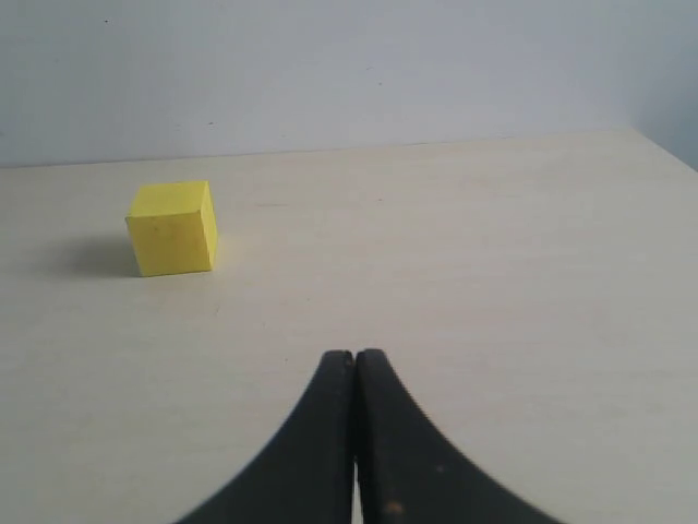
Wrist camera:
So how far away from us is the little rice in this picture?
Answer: Not in the image.
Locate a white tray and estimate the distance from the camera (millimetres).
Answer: Not in the image.
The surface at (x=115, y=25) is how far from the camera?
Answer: Roughly 570 millimeters.
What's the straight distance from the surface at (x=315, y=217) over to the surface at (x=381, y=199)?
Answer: Roughly 73 millimeters.
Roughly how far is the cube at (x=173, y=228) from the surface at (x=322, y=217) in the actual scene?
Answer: Roughly 146 millimeters.
